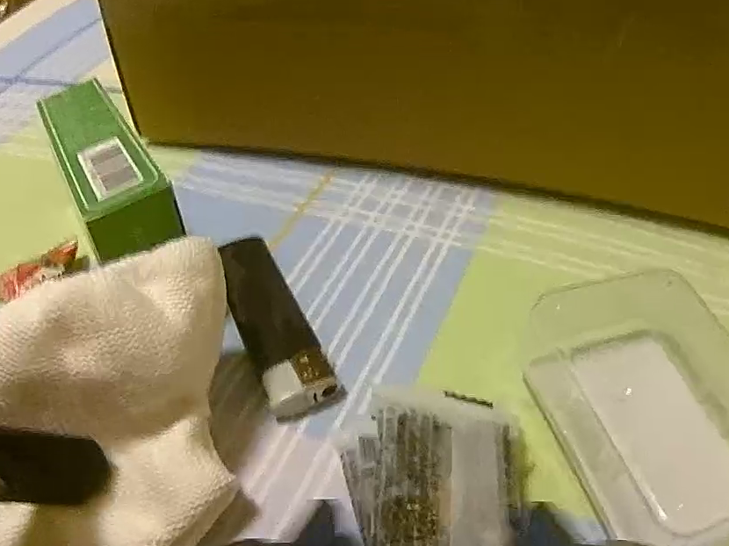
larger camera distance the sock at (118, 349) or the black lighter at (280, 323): black lighter
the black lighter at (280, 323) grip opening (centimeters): 2.2
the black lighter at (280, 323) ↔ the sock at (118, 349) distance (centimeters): 6.7
